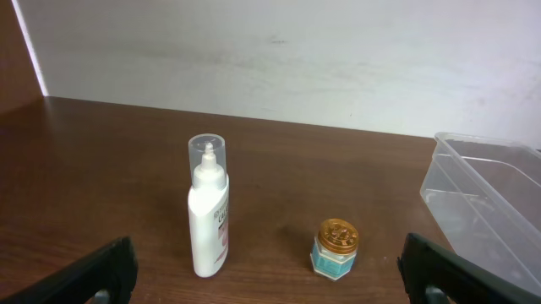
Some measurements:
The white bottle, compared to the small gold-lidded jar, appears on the left side in the image.
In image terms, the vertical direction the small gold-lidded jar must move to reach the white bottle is up.
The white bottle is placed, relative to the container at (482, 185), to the left in this shot.
